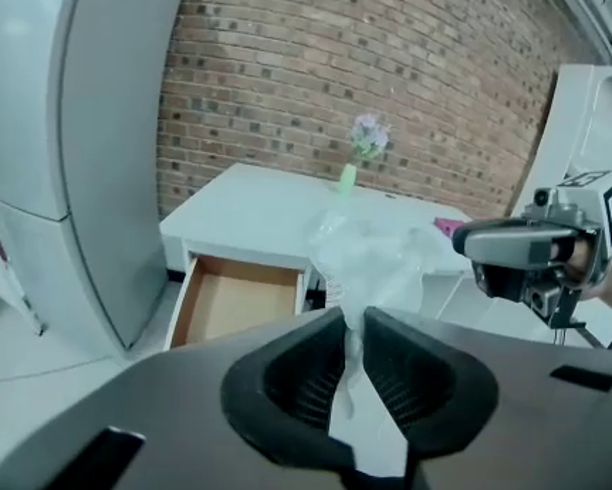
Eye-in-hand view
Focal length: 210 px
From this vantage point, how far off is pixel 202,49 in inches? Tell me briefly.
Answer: The z-distance from the camera to pixel 202,49 is 27.9in.
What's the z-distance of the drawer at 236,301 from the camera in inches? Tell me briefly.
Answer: Measured from the camera, the drawer at 236,301 is 26.6in away.
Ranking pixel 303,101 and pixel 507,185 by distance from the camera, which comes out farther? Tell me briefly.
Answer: Of pixel 303,101 and pixel 507,185, the camera is farther from pixel 507,185.
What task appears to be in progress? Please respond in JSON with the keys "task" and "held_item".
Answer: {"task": "handling a crumpled item near a table, purpose unclear", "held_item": "translucent white, crumpled item resembling a plastic bag"}
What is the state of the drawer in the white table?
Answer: Open and seemingly empty
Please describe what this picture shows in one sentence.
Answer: A black gripper holds a crumpled, translucent white item in front of a white table with a vase of flowers, beside a brick wall and a tall pale cabinet or appliance, while another gripper device is visible at the right.
